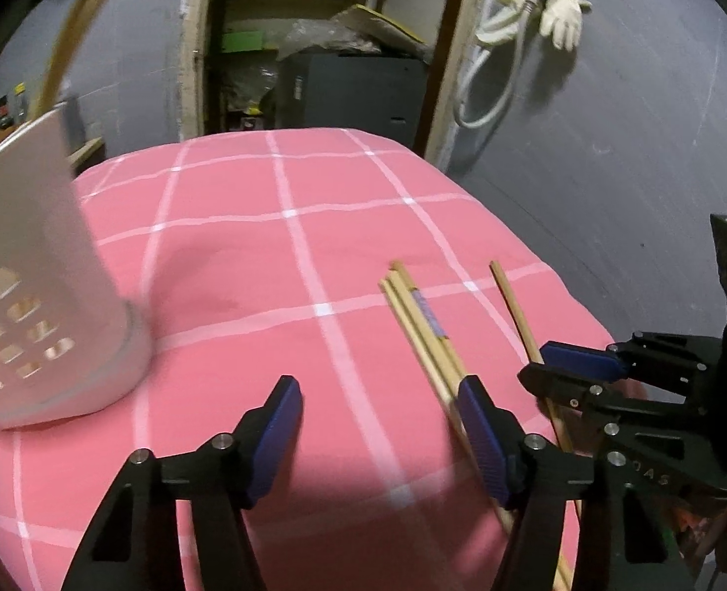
(1) How far away does the spot at (175, 290) sit from the point where this was shot?
Solution: 6.2 inches.
(2) How far away does the spot at (208, 143) sit from the point where this was shot?
Solution: 11.8 inches.
(3) How far away does the spot at (399, 354) sit from the point where this was shot?
Solution: 6.1 inches.
